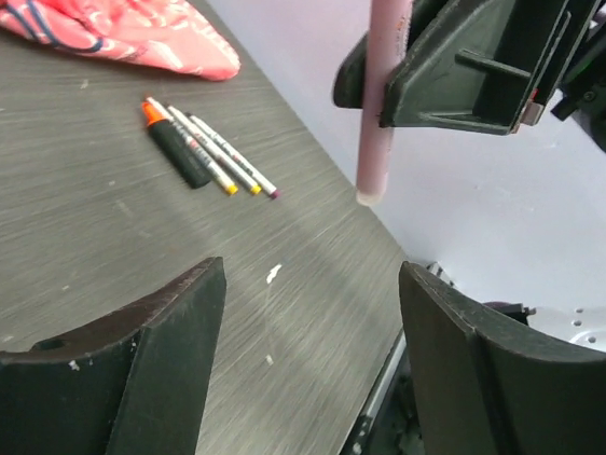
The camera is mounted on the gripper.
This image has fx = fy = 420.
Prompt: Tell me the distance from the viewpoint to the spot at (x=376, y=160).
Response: I'd estimate 13.5 cm.

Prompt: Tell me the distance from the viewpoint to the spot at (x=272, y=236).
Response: I'd estimate 44.9 cm.

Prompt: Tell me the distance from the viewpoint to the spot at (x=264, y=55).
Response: I'd estimate 69.9 cm.

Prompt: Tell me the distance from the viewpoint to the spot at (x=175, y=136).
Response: I'd estimate 41.0 cm.

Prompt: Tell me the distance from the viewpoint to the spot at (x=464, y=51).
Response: I'd estimate 13.5 cm.

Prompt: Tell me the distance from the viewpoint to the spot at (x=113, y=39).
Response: I'd estimate 39.9 cm.

